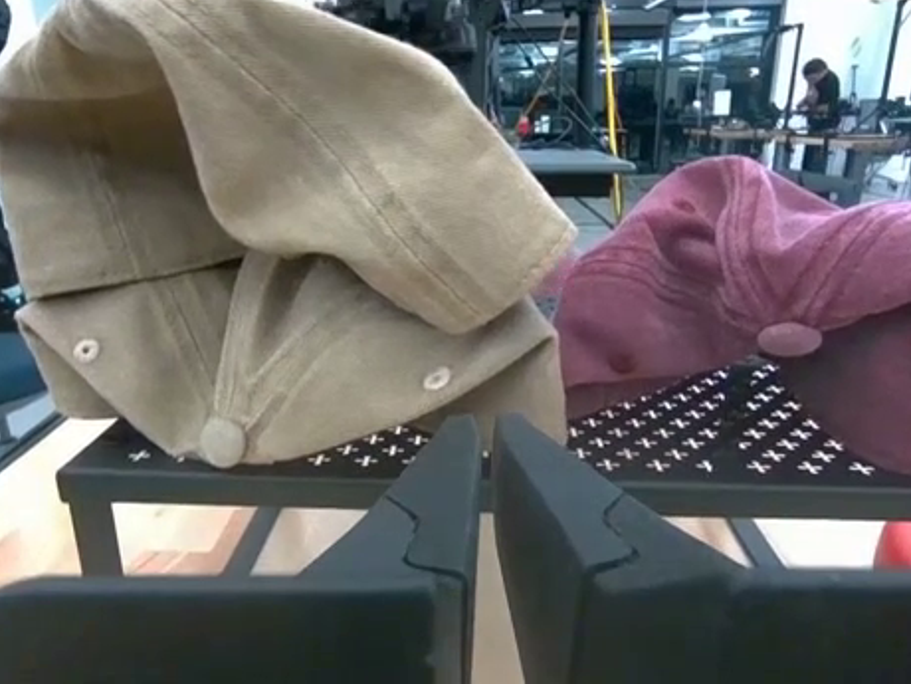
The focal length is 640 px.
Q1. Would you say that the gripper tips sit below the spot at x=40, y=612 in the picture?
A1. no

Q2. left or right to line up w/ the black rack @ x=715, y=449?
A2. right

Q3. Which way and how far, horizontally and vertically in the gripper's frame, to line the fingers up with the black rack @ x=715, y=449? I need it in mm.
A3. right: 97 millimetres, then down: 71 millimetres

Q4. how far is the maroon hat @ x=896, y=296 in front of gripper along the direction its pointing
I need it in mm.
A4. 96 millimetres

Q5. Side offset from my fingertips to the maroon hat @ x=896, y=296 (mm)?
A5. right: 136 millimetres

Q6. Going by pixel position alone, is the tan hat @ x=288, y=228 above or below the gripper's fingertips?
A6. above

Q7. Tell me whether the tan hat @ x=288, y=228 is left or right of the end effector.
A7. left

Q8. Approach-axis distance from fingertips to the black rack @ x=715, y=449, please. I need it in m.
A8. 0.115 metres

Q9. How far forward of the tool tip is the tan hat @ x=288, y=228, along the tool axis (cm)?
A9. 9.2 centimetres

